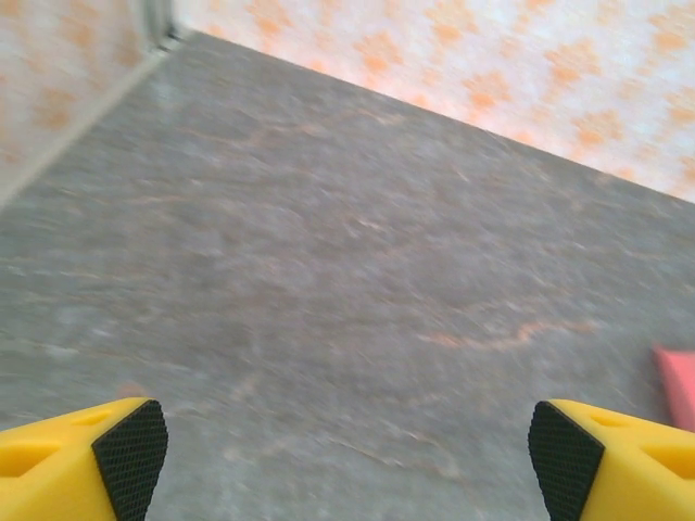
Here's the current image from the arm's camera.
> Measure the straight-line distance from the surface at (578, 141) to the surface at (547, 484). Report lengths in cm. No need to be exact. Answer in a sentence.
The distance separating the surface at (578, 141) and the surface at (547, 484) is roughly 55 cm.
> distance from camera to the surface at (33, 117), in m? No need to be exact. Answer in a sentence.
The surface at (33, 117) lies at roughly 0.43 m from the camera.
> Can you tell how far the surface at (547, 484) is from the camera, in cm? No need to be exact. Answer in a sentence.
The surface at (547, 484) is at a depth of 9 cm.
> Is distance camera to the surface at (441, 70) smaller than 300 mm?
no
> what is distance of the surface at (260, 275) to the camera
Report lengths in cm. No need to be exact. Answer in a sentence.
The surface at (260, 275) sits 36 cm from the camera.
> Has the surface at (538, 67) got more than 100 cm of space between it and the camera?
no
